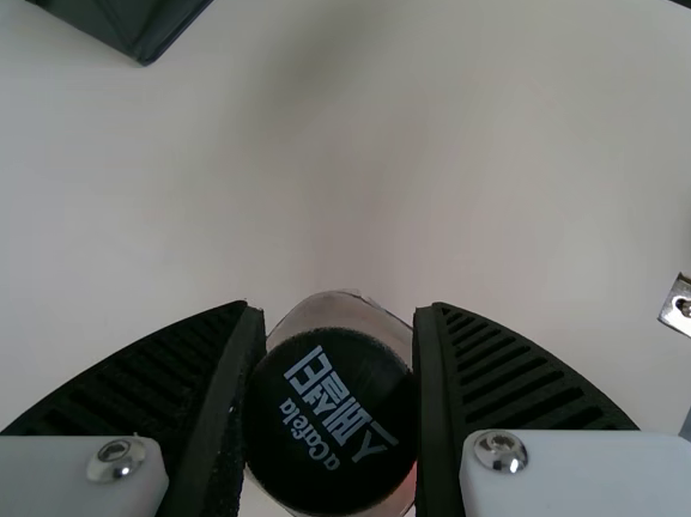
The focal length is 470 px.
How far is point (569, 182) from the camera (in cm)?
33.6
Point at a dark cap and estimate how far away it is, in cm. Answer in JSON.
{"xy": [329, 403], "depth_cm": 9.8}
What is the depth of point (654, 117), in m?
0.350
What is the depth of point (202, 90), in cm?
36.5
